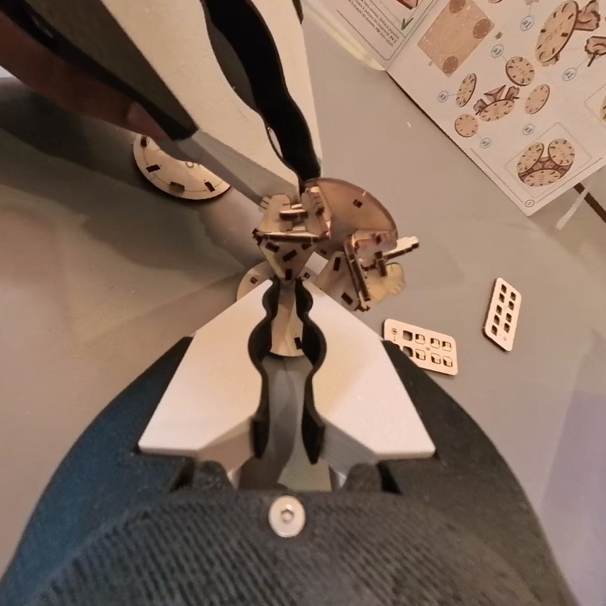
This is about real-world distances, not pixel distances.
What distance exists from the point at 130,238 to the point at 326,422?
0.415ft

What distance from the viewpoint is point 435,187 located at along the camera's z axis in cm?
24.6

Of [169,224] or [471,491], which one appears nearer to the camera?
[471,491]

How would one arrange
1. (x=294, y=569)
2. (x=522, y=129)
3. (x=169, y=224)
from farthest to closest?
(x=522, y=129) → (x=169, y=224) → (x=294, y=569)

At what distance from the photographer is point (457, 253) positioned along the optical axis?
9.13 inches

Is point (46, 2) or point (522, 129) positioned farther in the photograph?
point (522, 129)

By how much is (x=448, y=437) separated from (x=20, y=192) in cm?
18.4

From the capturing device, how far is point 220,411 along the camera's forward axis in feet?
0.230

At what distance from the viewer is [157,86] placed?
7.9cm

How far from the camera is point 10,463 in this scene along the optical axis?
0.327 ft

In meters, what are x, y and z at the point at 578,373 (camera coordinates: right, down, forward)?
(0.211, 0.055, 0.244)

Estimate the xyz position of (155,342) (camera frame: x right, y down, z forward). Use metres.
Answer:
(-0.066, 0.018, 0.131)

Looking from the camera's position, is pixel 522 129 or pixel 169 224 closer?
pixel 169 224

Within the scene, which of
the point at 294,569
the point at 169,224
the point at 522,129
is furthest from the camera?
the point at 522,129

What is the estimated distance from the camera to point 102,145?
14.8 cm

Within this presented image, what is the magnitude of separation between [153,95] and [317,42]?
23.1 centimetres

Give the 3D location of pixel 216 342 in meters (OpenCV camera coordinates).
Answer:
(-0.027, 0.012, 0.091)

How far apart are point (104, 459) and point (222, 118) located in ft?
0.316

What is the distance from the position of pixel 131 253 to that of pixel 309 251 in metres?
0.085

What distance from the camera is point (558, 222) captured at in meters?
0.304

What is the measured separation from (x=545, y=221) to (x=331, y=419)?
331 millimetres

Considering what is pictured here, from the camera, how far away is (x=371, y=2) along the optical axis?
0.795ft

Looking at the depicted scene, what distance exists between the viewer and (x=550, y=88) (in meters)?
0.238
